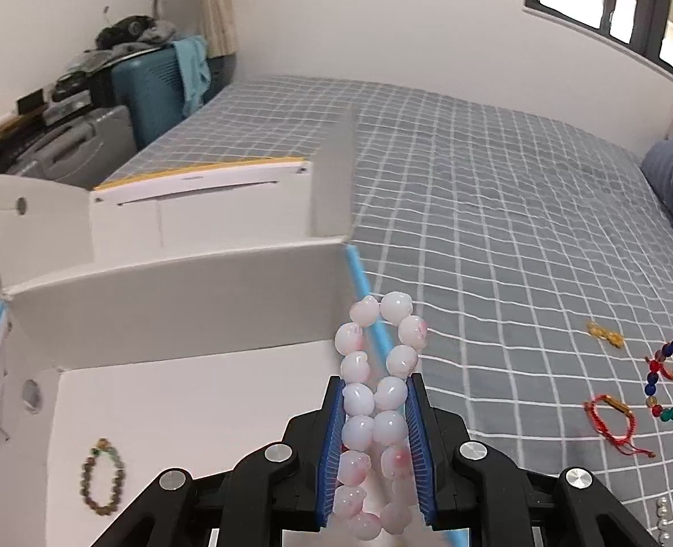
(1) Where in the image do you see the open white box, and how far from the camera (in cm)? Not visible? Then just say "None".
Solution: [179, 415], 26.9 centimetres
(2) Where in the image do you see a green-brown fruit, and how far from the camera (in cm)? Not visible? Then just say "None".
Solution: None
